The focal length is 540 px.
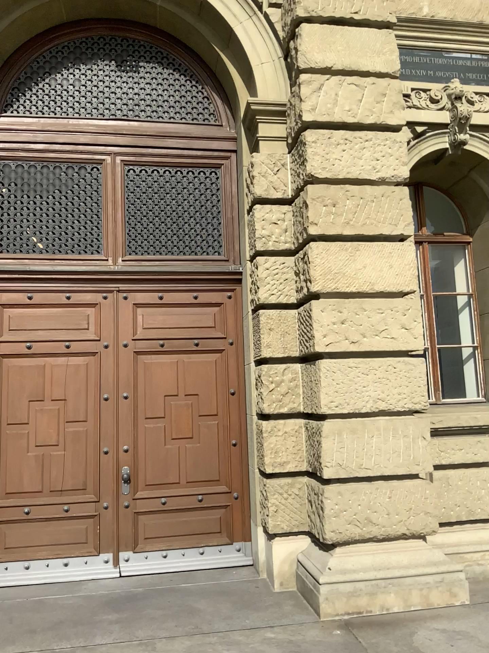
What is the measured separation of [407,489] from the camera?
14.6ft

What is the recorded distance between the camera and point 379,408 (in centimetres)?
448

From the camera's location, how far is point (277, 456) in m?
4.96

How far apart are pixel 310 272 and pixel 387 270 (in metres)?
0.65

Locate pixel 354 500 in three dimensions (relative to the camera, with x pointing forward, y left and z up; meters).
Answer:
(4.34, -0.89, -1.44)

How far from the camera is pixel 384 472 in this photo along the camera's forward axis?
4391 mm

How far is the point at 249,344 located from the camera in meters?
4.95

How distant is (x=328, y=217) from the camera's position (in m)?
4.87

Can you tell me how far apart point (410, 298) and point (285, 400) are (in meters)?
1.42

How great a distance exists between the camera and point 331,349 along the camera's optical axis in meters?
4.54

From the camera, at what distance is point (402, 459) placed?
4.45 meters

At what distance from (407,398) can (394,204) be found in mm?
1668

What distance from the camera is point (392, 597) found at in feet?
13.6

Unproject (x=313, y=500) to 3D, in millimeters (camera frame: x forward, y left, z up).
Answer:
(4742, -612, -1580)

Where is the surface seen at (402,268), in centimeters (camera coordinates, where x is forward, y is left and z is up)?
(462, -136, 44)
